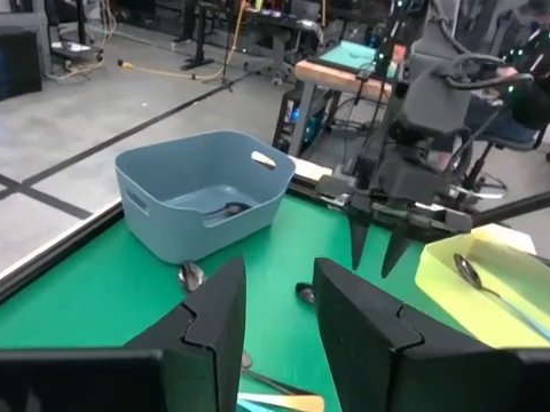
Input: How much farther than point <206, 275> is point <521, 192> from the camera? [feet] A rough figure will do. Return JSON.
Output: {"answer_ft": 8}
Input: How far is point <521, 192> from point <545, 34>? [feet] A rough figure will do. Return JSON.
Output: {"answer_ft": 5}
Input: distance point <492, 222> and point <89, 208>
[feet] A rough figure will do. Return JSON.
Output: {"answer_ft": 6}
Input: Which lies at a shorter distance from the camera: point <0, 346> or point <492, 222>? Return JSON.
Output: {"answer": "point <0, 346>"}
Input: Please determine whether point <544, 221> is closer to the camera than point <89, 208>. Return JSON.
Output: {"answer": false}
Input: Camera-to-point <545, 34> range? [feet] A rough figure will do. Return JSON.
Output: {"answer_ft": 6}
